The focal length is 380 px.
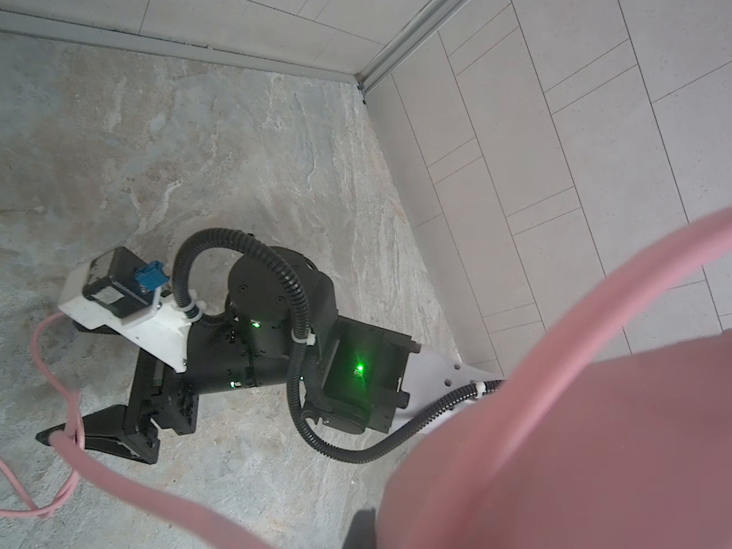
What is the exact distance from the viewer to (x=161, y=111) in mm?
500

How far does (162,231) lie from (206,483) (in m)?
0.272

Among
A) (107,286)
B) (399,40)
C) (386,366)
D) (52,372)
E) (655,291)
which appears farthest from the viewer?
(399,40)

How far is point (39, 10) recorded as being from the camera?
0.448m

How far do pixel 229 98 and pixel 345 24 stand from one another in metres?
0.260

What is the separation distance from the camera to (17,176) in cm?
37.6

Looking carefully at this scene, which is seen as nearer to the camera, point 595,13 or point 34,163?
point 34,163

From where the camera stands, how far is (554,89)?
26.41 inches

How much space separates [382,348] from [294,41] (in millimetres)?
577

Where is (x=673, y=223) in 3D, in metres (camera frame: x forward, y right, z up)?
(0.609, 0.498, 0.075)

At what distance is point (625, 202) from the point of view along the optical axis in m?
0.642

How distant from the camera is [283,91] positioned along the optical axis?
2.183 feet

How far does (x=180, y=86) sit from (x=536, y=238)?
64.0cm

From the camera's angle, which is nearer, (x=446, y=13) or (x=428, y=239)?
(x=446, y=13)

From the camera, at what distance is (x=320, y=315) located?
26.2 centimetres

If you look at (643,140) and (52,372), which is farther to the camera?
(643,140)

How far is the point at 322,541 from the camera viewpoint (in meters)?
0.472

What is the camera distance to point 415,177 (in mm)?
873

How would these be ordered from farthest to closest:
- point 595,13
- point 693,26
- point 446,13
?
1. point 446,13
2. point 595,13
3. point 693,26

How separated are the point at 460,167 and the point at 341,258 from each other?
338 millimetres

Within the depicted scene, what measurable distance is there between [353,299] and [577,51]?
0.525m

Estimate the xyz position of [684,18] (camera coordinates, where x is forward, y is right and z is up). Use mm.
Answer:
(555, 448, 333)

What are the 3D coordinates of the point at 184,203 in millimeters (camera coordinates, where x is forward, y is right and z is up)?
(482, -224, 79)
